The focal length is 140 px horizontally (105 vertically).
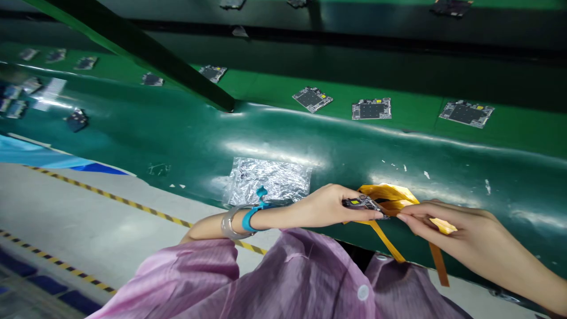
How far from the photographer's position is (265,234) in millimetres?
1139

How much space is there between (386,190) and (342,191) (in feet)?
0.46

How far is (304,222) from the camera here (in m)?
0.18

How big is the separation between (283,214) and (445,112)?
430 millimetres

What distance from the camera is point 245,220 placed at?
0.24 meters

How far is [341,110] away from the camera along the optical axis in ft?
1.04

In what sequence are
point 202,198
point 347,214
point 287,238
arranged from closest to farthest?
point 347,214, point 287,238, point 202,198

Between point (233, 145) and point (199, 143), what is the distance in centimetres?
10.7

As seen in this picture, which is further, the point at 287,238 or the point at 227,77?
the point at 227,77

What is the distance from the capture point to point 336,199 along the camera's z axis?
18.2 centimetres

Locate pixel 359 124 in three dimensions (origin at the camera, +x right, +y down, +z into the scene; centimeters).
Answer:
(17.1, -10.7, 28.5)

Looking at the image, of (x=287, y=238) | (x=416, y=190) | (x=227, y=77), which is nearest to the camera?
(x=416, y=190)

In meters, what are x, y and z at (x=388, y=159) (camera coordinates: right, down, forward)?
(0.220, 0.001, 0.249)

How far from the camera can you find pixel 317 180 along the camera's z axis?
1.015 feet

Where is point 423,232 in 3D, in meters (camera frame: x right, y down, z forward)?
(0.155, 0.113, 0.120)

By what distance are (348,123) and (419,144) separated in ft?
0.54

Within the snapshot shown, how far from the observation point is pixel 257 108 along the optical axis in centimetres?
40.6

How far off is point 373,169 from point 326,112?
21.6 centimetres

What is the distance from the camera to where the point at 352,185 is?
0.28 metres

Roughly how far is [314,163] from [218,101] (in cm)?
29.6

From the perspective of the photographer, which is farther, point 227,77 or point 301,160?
point 227,77

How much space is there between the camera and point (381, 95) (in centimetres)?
30.1

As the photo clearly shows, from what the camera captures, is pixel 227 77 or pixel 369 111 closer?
pixel 369 111
